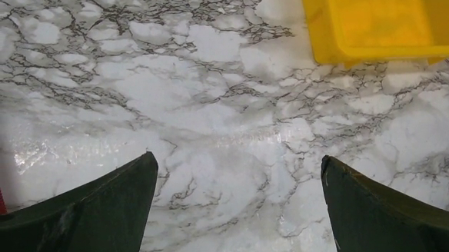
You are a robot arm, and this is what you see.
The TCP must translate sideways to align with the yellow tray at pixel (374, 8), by 18 centimeters right.
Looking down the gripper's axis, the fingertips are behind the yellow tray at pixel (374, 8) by 31 centimeters.
